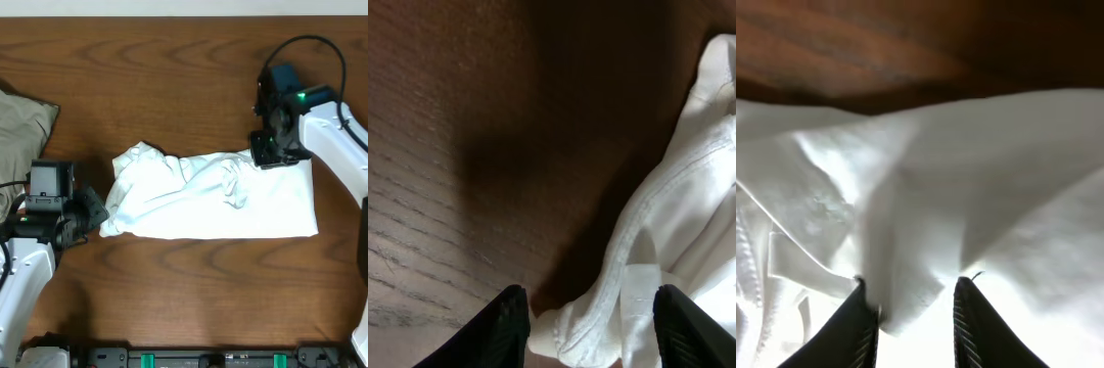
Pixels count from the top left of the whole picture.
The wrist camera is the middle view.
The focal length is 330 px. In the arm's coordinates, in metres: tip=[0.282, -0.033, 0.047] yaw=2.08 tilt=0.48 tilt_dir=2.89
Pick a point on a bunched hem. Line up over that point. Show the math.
Bunched hem: at (605, 306)
Going straight down, the gripper lands at: (545, 244)
Gap right in the image: about 0.013 m
Gap up in the image: about -0.013 m
Image right, in the arm's axes = (cos(yaw), sin(yaw)) = (cos(2.08), sin(2.08)) = (-0.487, 0.873)
Image up, in the arm's axes = (-sin(yaw), cos(yaw)) = (-0.873, -0.487)
Move = gap right * image right + gap up * image up = 0.013 * (-0.487, 0.873) + (-0.013) * (-0.873, -0.487) = (0.005, 0.018) m
Goal = tip + move = (0.282, -0.033) + (0.005, 0.018) = (0.287, -0.015) m
Length of the move = sqrt(0.005^2 + 0.018^2) = 0.019 m
Lined up to begin with (within 0.02 m)? 0.019 < 0.02, so yes
